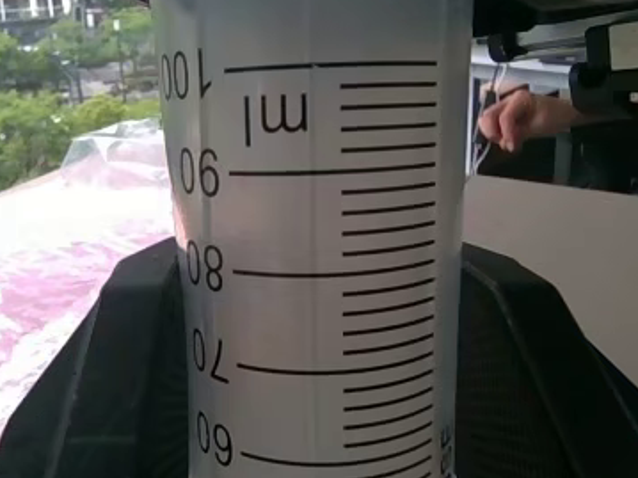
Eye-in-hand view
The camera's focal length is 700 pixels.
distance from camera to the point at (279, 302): 75 mm
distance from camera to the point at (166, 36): 74 mm
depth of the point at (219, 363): 80 mm
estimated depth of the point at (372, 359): 77 mm
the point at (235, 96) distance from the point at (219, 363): 30 mm
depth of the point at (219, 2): 69 mm
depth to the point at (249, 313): 76 mm
